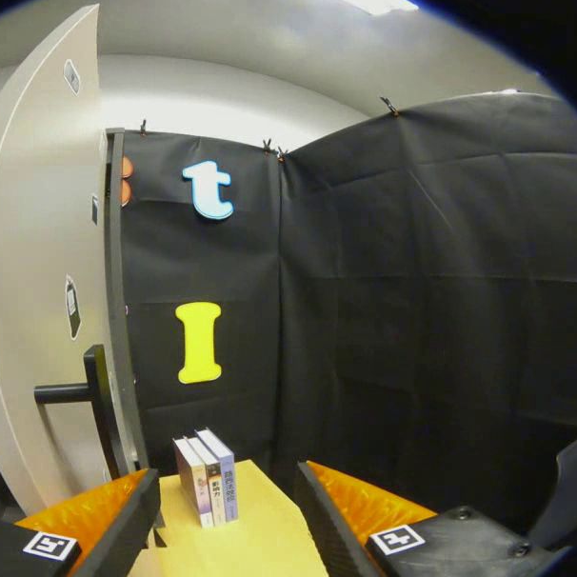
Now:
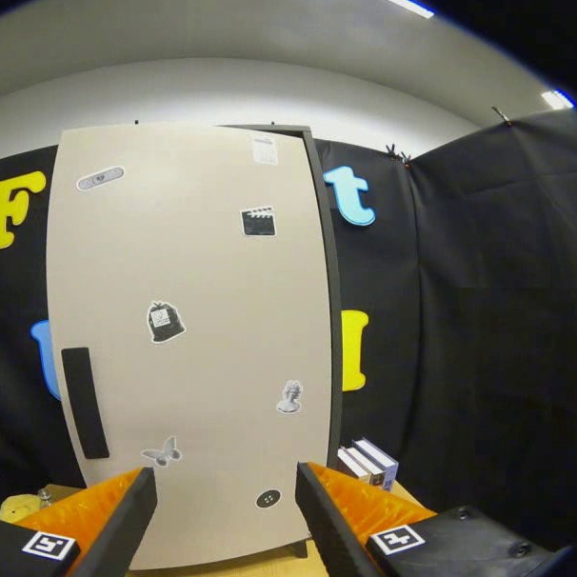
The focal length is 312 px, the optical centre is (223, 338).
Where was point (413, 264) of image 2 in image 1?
[272, 256]
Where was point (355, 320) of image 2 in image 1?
[205, 312]
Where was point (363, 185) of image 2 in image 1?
[225, 179]
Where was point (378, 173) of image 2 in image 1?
[247, 167]
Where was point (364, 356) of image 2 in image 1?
[218, 347]
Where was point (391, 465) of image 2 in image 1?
[227, 455]
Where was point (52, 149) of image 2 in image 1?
out of view
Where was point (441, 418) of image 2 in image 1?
[306, 407]
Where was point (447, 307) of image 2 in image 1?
[305, 297]
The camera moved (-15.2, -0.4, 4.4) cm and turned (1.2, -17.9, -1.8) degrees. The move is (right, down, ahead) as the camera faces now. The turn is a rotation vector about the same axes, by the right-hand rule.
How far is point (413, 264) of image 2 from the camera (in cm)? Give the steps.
Match in image 1: (272, 256)
Lens distortion: too large to triangulate
Depth ≈ 87.7 cm
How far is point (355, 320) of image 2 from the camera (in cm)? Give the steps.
Match in image 1: (205, 312)
Lens distortion: too large to triangulate
Depth ≈ 88.3 cm
